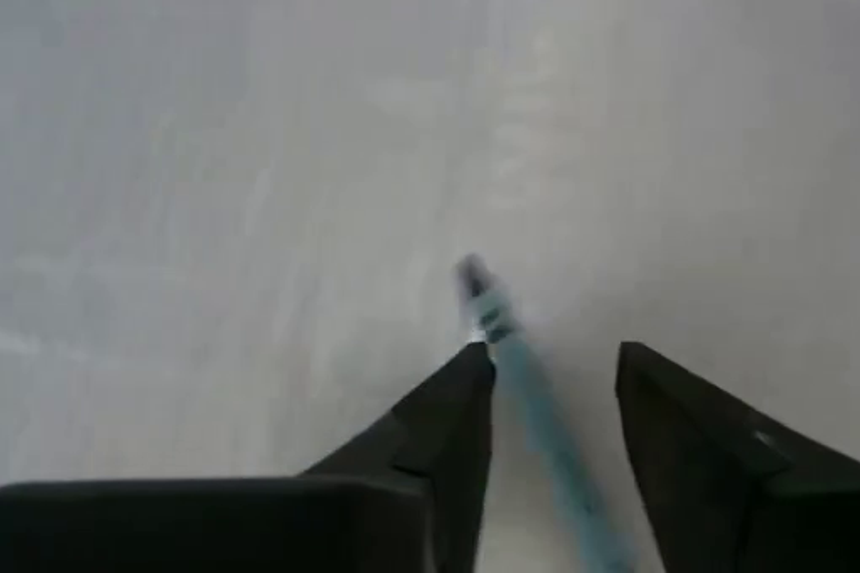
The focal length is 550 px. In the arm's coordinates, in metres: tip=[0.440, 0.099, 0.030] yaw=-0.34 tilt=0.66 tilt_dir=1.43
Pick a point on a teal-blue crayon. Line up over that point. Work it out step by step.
Teal-blue crayon: at (521, 393)
Going straight down, the gripper lands at: (557, 375)
Gap right in the image ≈ -0.007 m
Gap up in the image ≈ -0.004 m
Image right, in the arm's axes = (cos(yaw), sin(yaw)) = (cos(-0.34), sin(-0.34)) = (0.943, -0.333)
Image up, in the arm's axes = (-sin(yaw), cos(yaw)) = (0.333, 0.943)
Move = gap right × image right + gap up × image up = -0.007 × (0.943, -0.333) + (-0.004) × (0.333, 0.943) = (-0.008, -0.001) m
Goal = tip + move = (0.440, 0.099) + (-0.008, -0.001) = (0.432, 0.098) m
Distance to move = √((-0.008)² + (-0.001)²) = 0.008 m
Lined up to begin with (within 0.02 m)? 0.008 < 0.02, so yes
